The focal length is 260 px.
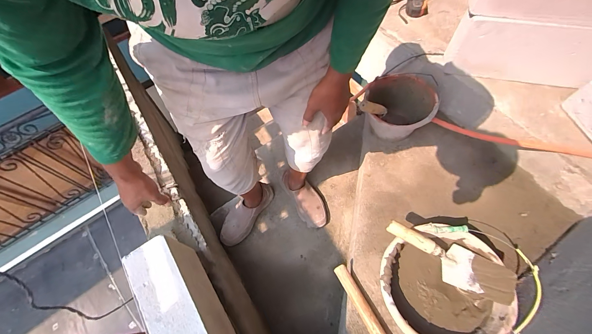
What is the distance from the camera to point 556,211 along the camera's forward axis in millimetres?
813

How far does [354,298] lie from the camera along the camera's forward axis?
0.735m

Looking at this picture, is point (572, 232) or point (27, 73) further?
point (572, 232)

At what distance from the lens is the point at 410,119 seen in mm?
973

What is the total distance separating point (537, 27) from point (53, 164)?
10.061ft

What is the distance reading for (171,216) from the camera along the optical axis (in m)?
0.862

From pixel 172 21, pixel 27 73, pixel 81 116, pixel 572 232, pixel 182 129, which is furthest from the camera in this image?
pixel 572 232

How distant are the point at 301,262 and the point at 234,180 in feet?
1.476

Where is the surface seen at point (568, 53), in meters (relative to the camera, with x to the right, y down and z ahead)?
(0.796, -0.332, 0.766)

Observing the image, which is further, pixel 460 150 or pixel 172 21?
pixel 460 150

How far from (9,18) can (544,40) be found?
3.802ft

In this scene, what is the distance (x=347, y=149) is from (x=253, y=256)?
616 mm

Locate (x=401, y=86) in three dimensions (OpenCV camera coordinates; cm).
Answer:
(41.1, -31.4, 102.1)

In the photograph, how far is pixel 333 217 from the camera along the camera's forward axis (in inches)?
42.05

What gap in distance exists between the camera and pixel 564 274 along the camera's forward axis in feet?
1.942

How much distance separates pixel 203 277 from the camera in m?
0.762

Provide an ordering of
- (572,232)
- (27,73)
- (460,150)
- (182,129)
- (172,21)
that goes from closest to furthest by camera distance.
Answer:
(172,21)
(27,73)
(182,129)
(572,232)
(460,150)

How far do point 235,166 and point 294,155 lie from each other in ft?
0.692

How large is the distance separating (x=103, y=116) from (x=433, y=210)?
91.6 centimetres

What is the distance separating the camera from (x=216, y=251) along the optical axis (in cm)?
91.7

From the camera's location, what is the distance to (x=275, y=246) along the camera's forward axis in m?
1.027

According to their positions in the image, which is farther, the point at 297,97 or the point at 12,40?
the point at 297,97

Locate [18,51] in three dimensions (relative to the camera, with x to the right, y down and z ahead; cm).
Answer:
(-29.0, -12.0, 27.4)
